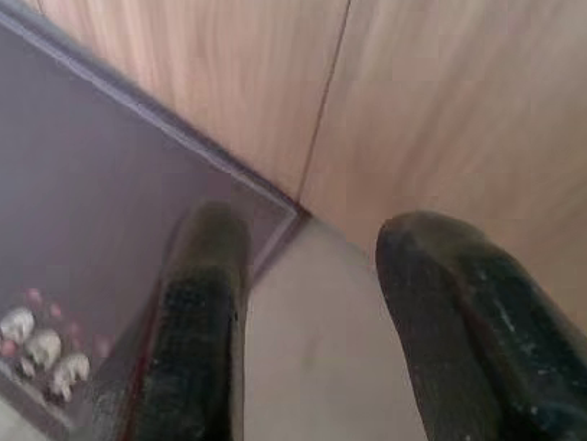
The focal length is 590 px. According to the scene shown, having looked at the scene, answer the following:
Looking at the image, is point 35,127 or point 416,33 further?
point 35,127

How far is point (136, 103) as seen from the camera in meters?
0.883

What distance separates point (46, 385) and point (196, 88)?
42.7cm

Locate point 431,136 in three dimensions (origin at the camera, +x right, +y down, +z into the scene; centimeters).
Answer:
(12.4, -7.6, 53.6)

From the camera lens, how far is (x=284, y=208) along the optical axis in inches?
32.45

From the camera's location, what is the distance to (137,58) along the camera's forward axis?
838 mm

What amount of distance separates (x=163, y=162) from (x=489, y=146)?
0.493 metres

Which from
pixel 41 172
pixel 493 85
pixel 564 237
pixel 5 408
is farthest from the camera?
pixel 41 172

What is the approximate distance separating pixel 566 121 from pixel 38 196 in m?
0.672

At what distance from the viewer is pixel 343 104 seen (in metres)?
0.589

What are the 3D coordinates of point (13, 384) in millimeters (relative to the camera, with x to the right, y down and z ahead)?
(-347, 203, 697)

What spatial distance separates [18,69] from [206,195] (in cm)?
38.0

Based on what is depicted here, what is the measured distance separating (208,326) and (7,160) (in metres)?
0.876

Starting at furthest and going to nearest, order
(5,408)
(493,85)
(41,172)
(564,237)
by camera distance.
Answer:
(41,172), (5,408), (564,237), (493,85)

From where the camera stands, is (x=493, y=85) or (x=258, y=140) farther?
(x=258, y=140)

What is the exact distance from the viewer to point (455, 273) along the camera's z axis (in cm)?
7.8

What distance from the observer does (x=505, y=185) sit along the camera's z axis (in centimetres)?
51.9

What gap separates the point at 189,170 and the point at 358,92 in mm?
353

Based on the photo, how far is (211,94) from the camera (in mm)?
763

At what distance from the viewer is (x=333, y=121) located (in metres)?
0.623

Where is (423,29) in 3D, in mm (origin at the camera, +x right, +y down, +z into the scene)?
(98, -145, 456)

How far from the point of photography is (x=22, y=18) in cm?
94.5
